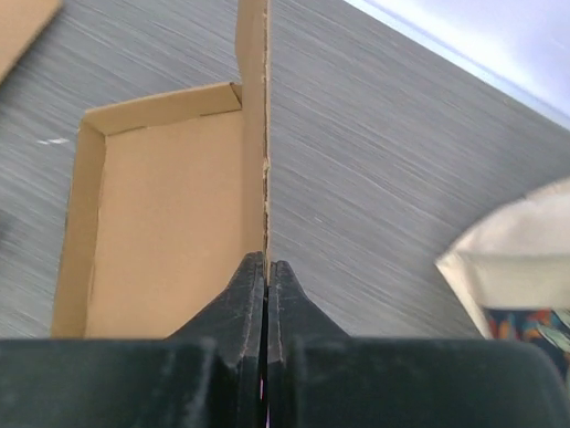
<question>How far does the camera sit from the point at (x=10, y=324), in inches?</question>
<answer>13.2</answer>
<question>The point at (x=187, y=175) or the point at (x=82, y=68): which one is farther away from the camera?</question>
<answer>point at (x=82, y=68)</answer>
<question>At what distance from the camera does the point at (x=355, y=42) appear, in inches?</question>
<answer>19.6</answer>
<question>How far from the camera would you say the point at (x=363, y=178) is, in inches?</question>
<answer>17.6</answer>
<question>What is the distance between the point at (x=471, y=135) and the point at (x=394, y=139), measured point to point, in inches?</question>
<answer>3.8</answer>
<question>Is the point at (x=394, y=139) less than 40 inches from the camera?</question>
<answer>Yep</answer>
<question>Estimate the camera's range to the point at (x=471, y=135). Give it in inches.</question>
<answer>19.4</answer>
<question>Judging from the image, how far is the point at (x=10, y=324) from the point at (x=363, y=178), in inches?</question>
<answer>13.5</answer>
